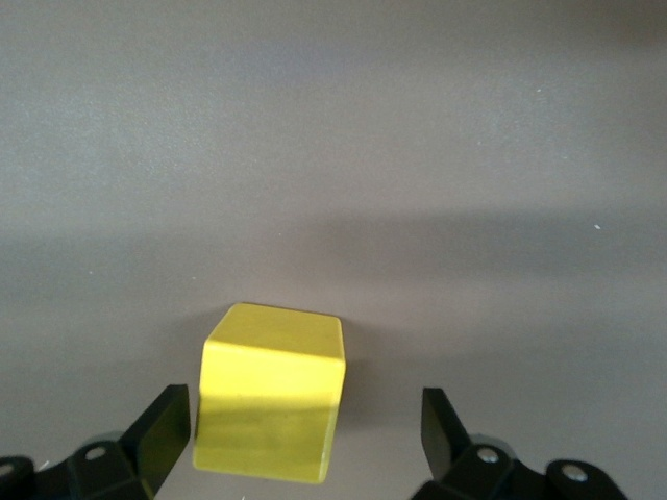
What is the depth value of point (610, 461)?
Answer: 0.206 metres
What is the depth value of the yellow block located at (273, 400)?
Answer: 0.144 metres
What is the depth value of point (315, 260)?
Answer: 0.183 metres
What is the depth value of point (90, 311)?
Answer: 0.184 metres
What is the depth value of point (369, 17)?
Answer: 0.166 metres
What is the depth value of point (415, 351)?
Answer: 0.192 metres
